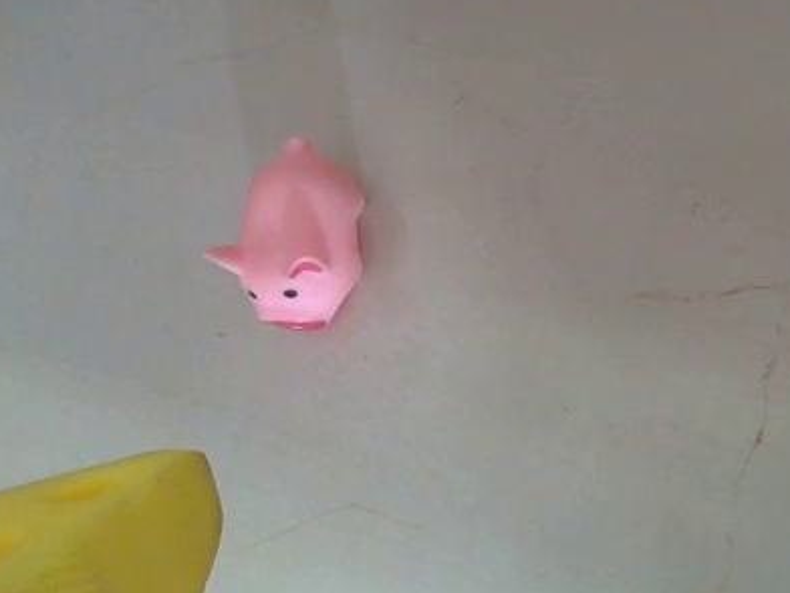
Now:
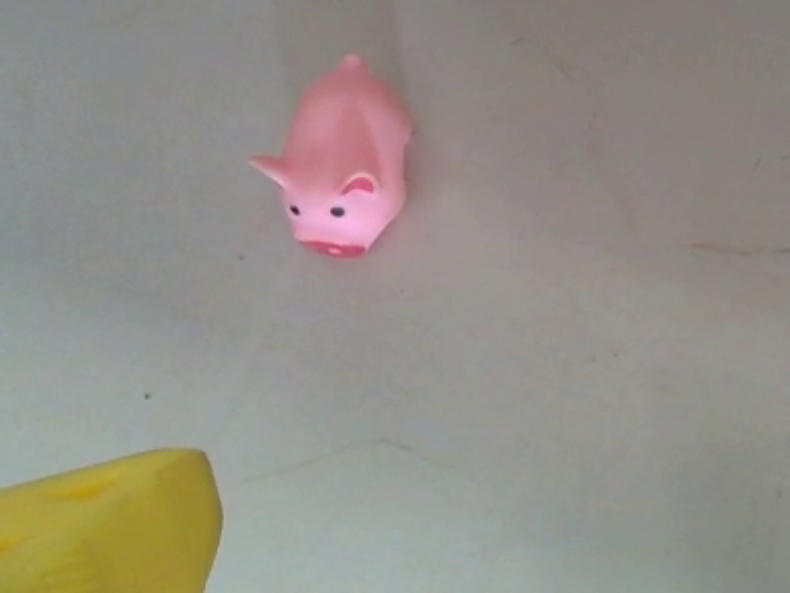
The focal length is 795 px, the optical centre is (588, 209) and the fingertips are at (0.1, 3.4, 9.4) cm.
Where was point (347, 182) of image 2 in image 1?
[294, 267]
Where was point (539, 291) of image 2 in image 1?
[491, 350]
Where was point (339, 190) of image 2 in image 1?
[288, 275]
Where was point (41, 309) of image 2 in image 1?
[48, 399]
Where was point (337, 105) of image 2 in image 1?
[282, 191]
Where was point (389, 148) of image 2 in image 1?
[338, 225]
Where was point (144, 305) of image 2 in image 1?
[136, 388]
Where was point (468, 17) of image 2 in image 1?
[414, 78]
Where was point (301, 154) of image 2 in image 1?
[252, 241]
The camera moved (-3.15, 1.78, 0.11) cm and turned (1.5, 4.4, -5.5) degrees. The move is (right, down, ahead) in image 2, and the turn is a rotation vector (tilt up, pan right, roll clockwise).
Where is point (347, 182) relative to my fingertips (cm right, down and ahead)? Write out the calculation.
In image 1: (294, 267)
Lens distortion: small
Without the rotation = (294, 267) rotated by (-1.5, -4.4, 5.5) degrees = (216, 258)
Parallax in x = 216 - 347 = -131 px
Pixels from centre = 216 - 588 = -372 px
Depth = (focal length · move right - pixels from centre · move ahead) / parallax = (795 · (-3.15) - (-372) · 0.11) / (-131) = (-2504.25 - (-40.92)) / (-131) = -2463.33 / (-131) = 18.8 cm
Right of the camera = (x - centre x) · depth / focal length = (347 - 588) · 18.8 / 795 = -5.7 cm
Down from the camera = (y - centre y) · depth / focal length = (182 - 209) · 18.8 / 795 = -0.6 cm
Offset = (right, down, depth) - fingertips = (-5.7, -0.6, 18.8) - (0.1, 3.4, 9.4) = (-5.8, -4.0, 9.4) cm
Would the fingertips close on that exact spot? no
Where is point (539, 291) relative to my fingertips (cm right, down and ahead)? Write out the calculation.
In image 1: (491, 350)
Lens distortion: small
Without the rotation = (491, 350) rotated by (-1.5, -4.4, 5.5) degrees = (413, 360)
Parallax in x = 413 - 539 = -126 px
Pixels from centre = 413 - 588 = -175 px
Depth = (focal length · move right - pixels from centre · move ahead) / parallax = (795 · (-3.15) - (-175) · 0.11) / (-126) = (-2504.25 - (-19.25)) / (-126) = -2485 / (-126) = 19.7 cm
Right of the camera = (x - centre x) · depth / focal length = (539 - 588) · 19.7 / 795 = -1.2 cm
Down from the camera = (y - centre y) · depth / focal length = (291 - 209) · 19.7 / 795 = 2.0 cm
Offset = (right, down, depth) - fingertips = (-1.2, 2.0, 19.7) - (0.1, 3.4, 9.4) = (-1.3, -1.4, 10.3) cm
Would the fingertips close on that exact spot? no
